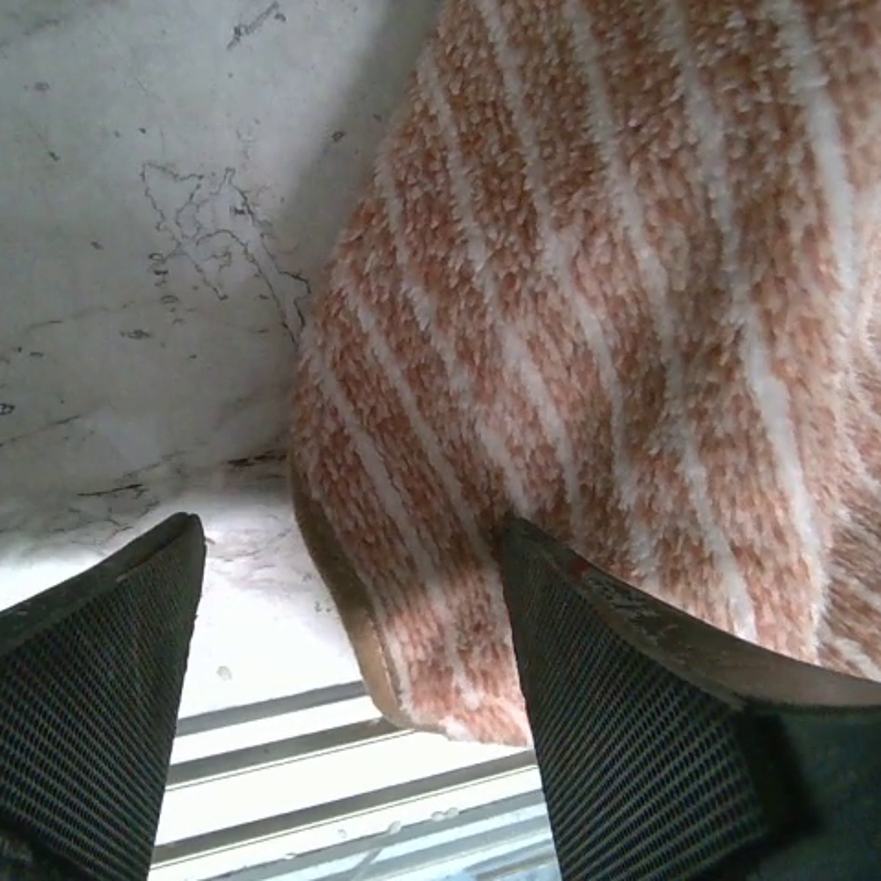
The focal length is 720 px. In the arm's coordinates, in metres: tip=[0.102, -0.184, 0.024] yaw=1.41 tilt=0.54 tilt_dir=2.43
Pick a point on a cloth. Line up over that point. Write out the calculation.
Cloth: pixel (628, 311)
Where the gripper would land: (327, 529)
Error right in the image ≈ 0.052 m
Error up in the image ≈ 0.046 m
Image right, in the arm's axes = (cos(yaw), sin(yaw)) = (cos(1.41), sin(1.41)) = (0.160, 0.987)
Image up, in the arm's axes = (-sin(yaw), cos(yaw)) = (-0.987, 0.160)
Move = error right * image right + error up * image up = 0.052 * (0.160, 0.987) + 0.046 * (-0.987, 0.160) = (-0.037, 0.059) m
New position = tip + move = (0.102, -0.184) + (-0.037, 0.059) = (0.065, -0.125) m
Length of the move = sqrt((-0.037)^2 + 0.059^2) = 0.070 m
Lined up already (within 0.02 m)? 0.070 >= 0.02, so no
